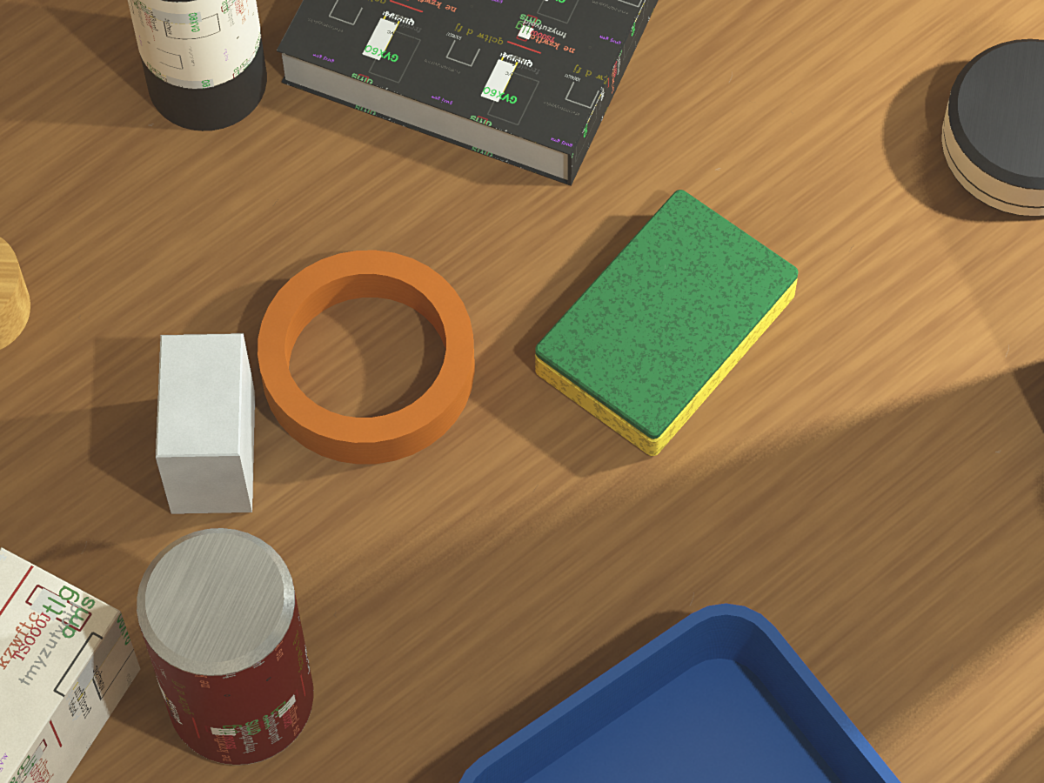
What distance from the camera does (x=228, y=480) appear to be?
1.36 m

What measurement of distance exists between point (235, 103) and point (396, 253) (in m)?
0.12

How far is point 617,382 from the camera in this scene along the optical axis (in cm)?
139.0

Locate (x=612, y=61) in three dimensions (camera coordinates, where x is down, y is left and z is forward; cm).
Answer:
(-16.2, -4.4, 146.2)

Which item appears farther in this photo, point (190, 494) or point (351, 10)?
point (351, 10)

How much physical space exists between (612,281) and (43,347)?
0.901 feet

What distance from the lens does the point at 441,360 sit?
1.43 m

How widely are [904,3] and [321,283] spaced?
33.7 cm

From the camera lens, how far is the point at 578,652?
53.51 inches

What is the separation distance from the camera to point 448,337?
140.3cm

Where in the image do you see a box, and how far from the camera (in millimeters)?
[205,423], 1340 millimeters

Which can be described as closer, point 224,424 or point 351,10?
point 224,424

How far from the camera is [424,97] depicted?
1454 mm

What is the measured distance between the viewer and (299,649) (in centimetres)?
127.6

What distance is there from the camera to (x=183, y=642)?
1232 millimetres

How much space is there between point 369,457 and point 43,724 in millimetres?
213

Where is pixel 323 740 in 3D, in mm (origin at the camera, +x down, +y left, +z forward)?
(157, 89, 1341)
